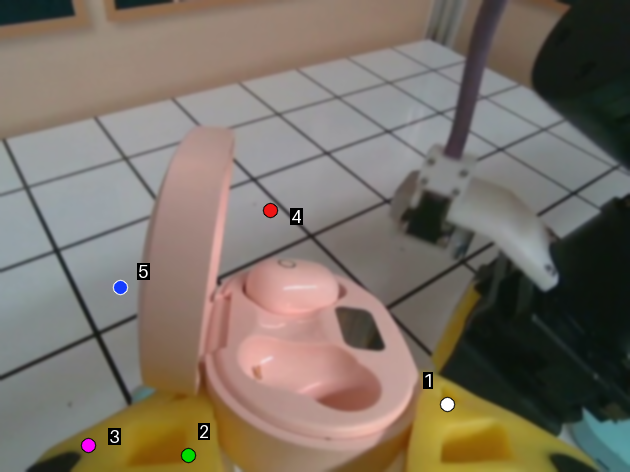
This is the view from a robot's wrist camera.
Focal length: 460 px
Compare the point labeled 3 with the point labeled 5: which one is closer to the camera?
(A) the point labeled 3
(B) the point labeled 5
(A)

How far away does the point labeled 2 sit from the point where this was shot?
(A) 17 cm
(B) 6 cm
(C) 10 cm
(B)

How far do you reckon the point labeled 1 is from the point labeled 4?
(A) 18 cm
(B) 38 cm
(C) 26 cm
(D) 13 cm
(B)

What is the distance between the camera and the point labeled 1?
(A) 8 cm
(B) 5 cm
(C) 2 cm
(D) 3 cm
(A)

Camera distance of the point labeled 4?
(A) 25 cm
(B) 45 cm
(B)

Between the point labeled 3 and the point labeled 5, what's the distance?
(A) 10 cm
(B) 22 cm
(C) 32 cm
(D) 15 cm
(C)

